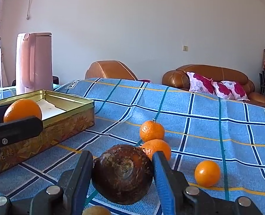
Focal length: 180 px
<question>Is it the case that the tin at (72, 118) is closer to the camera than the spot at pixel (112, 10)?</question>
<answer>yes</answer>
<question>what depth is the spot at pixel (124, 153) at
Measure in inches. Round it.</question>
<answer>4 in</answer>
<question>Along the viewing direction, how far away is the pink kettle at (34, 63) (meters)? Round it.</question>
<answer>0.48 m</answer>
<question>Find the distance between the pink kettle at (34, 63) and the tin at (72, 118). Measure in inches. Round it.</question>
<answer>12 in</answer>
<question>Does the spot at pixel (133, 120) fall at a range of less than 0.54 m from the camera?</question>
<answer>yes</answer>
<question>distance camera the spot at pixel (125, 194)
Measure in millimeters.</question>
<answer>102 mm</answer>
